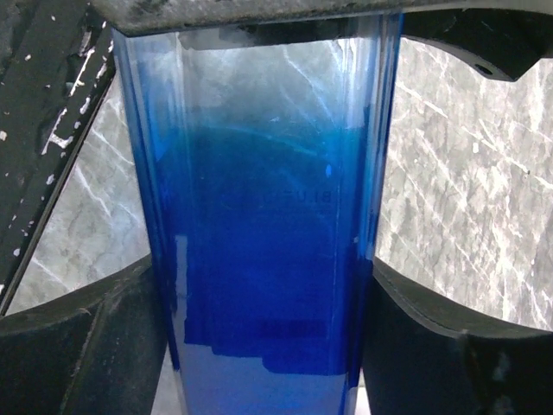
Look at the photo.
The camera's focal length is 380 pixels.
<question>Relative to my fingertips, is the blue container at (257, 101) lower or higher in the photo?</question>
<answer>higher</answer>
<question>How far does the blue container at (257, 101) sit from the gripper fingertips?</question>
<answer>81mm</answer>
